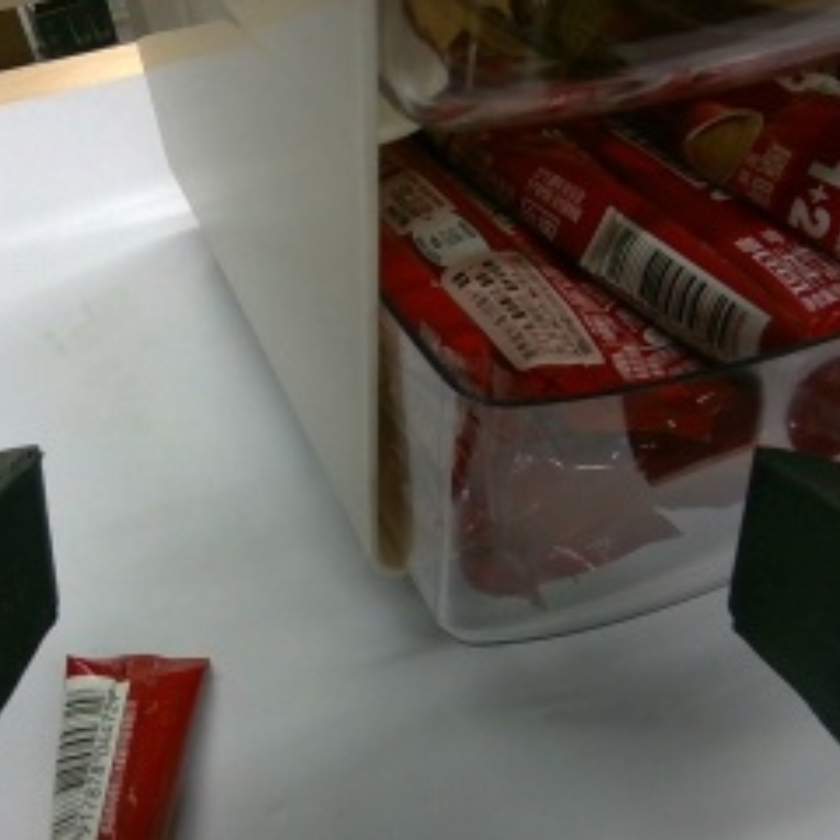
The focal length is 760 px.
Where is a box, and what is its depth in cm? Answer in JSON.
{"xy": [281, 117], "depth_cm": 8.9}
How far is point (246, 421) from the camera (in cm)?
19.0
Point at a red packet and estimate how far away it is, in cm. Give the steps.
Location: (131, 691)
Endpoints: (62, 741), (184, 754)
Size in the image = √((184 - 62)² + (754 - 741)²) = 123 px
Real size ≈ 2.1 cm
Depth = focal length · real size / size in the image = 760 · 2.1 / 123 = 13.0 cm
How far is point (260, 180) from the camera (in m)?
0.111
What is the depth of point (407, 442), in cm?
10.7
